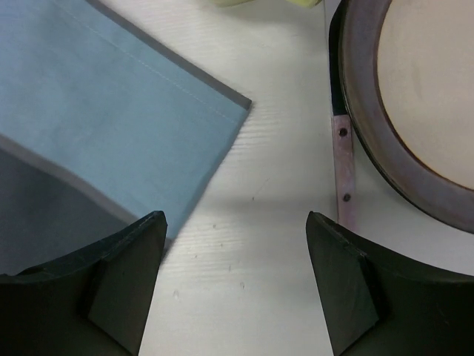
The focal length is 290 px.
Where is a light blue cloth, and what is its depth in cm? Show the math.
Position in the image: (92, 100)
Opposite edges: (59, 166), (136, 38)
Size in the image = sqrt((136 - 59)**2 + (166 - 38)**2) = 149 px
Physical size ~ 11.3 cm
Depth = focal length * physical size / size in the image = 290 * 11.3 / 149 = 22.0 cm
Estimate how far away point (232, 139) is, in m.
0.211
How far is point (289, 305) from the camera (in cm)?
22.0
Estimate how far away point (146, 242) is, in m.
0.118
